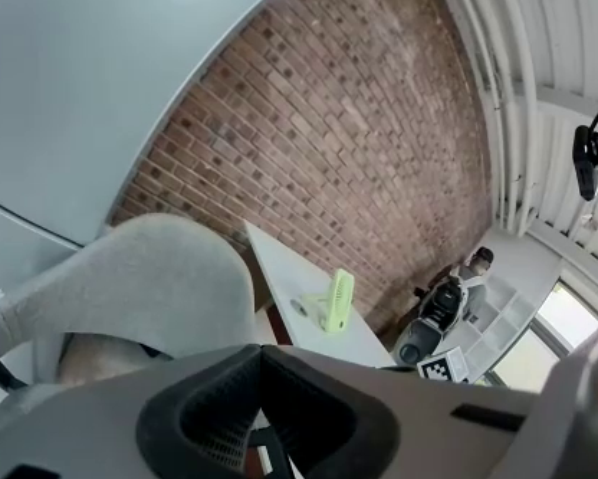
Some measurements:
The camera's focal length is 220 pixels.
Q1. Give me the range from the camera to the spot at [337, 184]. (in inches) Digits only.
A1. 45.0

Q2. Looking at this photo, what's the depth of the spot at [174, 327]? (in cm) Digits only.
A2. 36.3

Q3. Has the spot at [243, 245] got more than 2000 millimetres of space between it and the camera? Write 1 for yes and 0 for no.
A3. 0

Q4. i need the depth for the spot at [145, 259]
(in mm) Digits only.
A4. 301

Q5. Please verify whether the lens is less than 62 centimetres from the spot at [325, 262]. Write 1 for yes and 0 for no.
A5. 0

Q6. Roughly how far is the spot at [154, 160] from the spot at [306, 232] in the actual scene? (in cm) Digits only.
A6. 83.6

